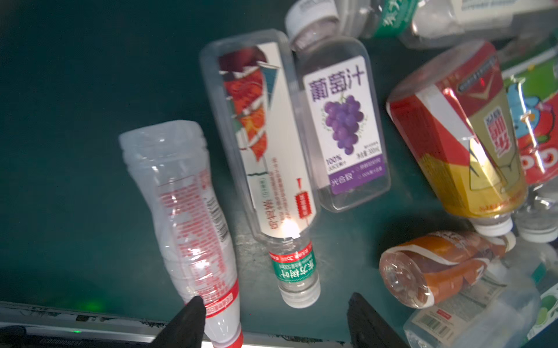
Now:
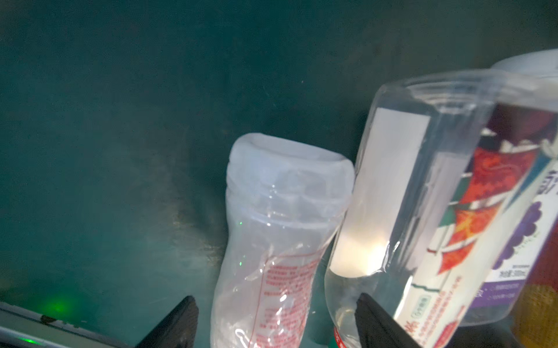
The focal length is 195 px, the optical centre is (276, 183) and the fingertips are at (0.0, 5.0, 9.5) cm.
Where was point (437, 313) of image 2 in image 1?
[279, 188]
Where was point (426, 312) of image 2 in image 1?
[270, 190]
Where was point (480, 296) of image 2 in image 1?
[351, 178]
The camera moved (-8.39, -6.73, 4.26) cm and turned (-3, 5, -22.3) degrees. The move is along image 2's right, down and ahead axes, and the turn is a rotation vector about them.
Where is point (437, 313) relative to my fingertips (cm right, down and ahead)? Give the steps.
Match in image 1: (279, 188)
Lens distortion: small
With the camera's turn undone = (279, 188) rotated by (3, -5, 22.3) degrees = (262, 176)
Disparity in x = 262 − 437 = -175 px
Pixels from centre = 262 − 276 = -14 px
Depth = (focal length × move right − pixels from centre × move ahead) ÷ disparity = (195 × (-8.39) − (-14) × 4.26) ÷ (-175) = (-1636.05 − (-59.64)) ÷ (-175) = -1576.41 ÷ (-175) = 9.0 cm
Right of the camera ≈ 7.5 cm
Down from the camera ≈ 5.7 cm
From the fingertips = (right, down, depth) − fingertips = (7.5, 5.7, 9.0) − (0.0, 5.0, 9.5) = (7.5, 0.7, -0.5) cm
Between the fingers? no
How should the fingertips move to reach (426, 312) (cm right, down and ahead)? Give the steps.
Match in image 1: (270, 190)
Lens distortion: small
With the camera's turn undone = (270, 190) rotated by (3, -5, 22.3) degrees = (253, 174)
Disparity in x = 253 − 426 = -173 px
Pixels from centre = 253 − 276 = -23 px
Depth = (focal length × move right − pixels from centre × move ahead) ÷ disparity = (195 × (-8.39) − (-23) × 4.26) ÷ (-173) = (-1636.05 − (-97.98)) ÷ (-173) = -1538.07 ÷ (-173) = 8.9 cm
Right of the camera ≈ 6.9 cm
Down from the camera ≈ 5.5 cm
From the fingertips = (right, down, depth) − fingertips = (6.9, 5.5, 8.9) − (0.0, 5.0, 9.5) = (6.9, 0.5, -0.6) cm
Between the fingers? no
